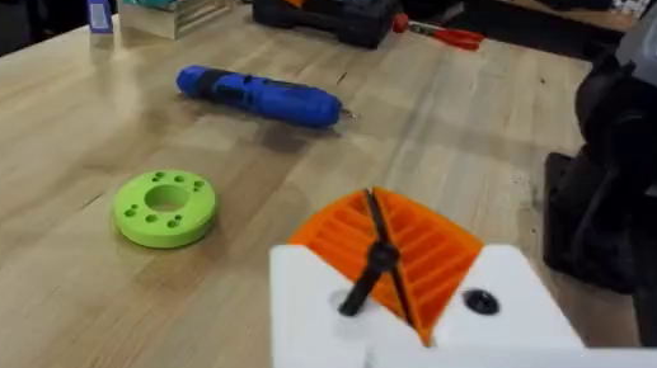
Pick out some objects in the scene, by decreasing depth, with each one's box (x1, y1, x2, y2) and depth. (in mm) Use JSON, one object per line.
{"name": "red handled pliers", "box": [393, 14, 485, 51], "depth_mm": 837}
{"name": "blue electric screwdriver", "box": [177, 66, 355, 127], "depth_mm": 537}
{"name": "green plastic disc", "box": [113, 170, 216, 249], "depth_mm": 422}

